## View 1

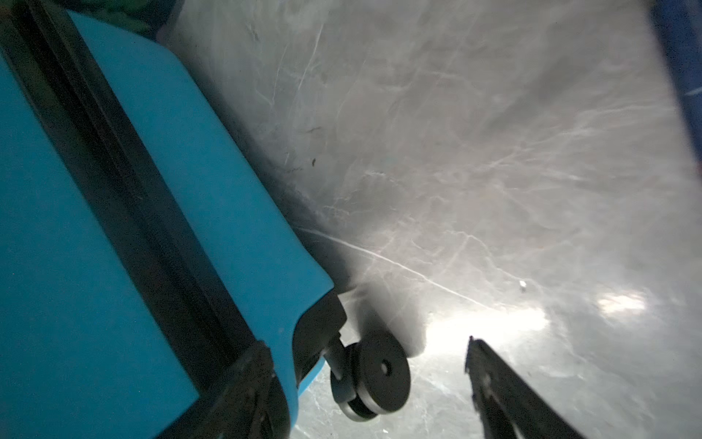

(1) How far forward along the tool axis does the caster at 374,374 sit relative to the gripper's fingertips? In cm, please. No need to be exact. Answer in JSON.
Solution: {"answer_cm": 6}
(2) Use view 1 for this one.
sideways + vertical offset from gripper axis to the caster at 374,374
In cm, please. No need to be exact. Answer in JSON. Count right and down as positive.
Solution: {"right_cm": 1, "down_cm": 11}
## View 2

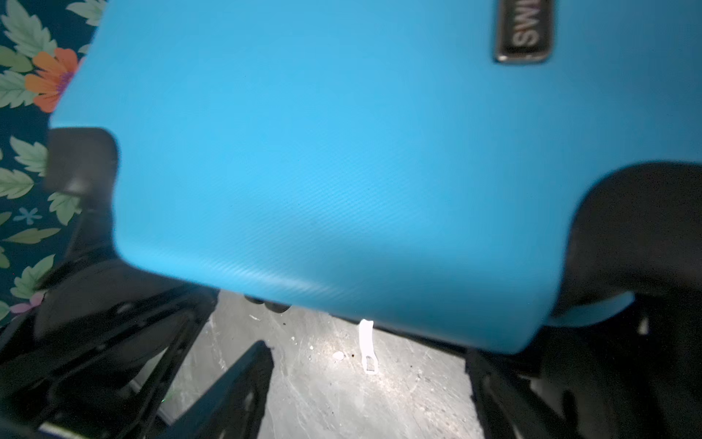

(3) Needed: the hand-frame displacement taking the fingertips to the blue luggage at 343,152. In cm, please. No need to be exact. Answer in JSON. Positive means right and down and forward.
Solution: {"right_cm": -1, "down_cm": -7, "forward_cm": 2}
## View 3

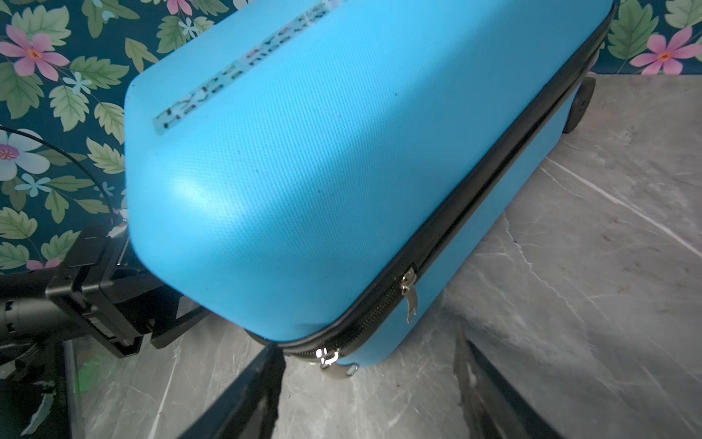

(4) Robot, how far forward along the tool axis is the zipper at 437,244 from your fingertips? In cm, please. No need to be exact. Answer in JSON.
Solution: {"answer_cm": 6}
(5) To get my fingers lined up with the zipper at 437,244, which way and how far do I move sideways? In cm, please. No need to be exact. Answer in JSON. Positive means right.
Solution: {"right_cm": 4}
